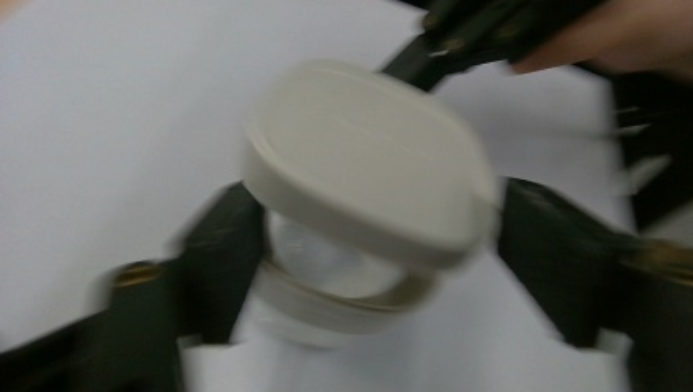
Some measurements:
Q1. What depth does the camera see the surface at <456, 281> at, in mm? Digits only.
A1. 219

Q2. Let me know how far beyond the surface at <450, 244> the surface at <514, 100> sits along the viewing direction. Give it in mm. Digits only.
A2. 198

Q3. Distance between the surface at <514, 100> and the surface at <546, 92> please
Give it in mm. Digits only.
A3. 38

Q4. Could you estimate how far the surface at <546, 92> is from the camera, in mm? Digits only.
A4. 311

Q5. Is the surface at <375, 93> more remote from the camera than the surface at <15, 196>? (Y/N)
A5. N

Q6. Need depth of the surface at <43, 237> from the camera. Give it in mm. Digits only.
A6. 192

Q7. Length of the straight line joining the surface at <450, 244> and the surface at <43, 237>, in mm? Digits only.
A7. 215

